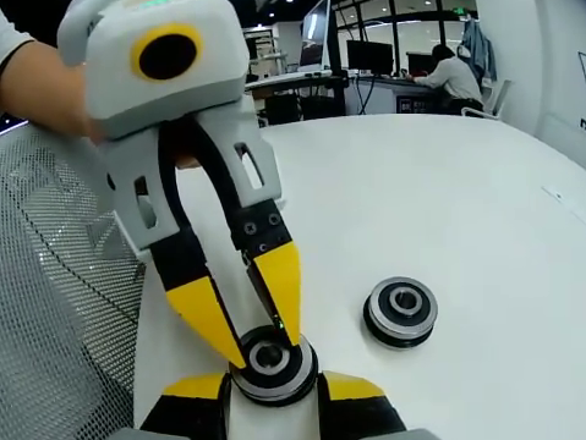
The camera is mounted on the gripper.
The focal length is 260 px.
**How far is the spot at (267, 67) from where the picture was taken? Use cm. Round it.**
approx. 334 cm

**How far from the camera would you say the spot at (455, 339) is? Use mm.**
approx. 122 mm

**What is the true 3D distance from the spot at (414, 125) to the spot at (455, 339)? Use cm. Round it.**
approx. 55 cm

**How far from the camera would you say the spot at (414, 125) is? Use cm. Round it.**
approx. 54 cm

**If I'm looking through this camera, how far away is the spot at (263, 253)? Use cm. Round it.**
approx. 11 cm

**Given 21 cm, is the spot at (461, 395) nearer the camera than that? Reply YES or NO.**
YES

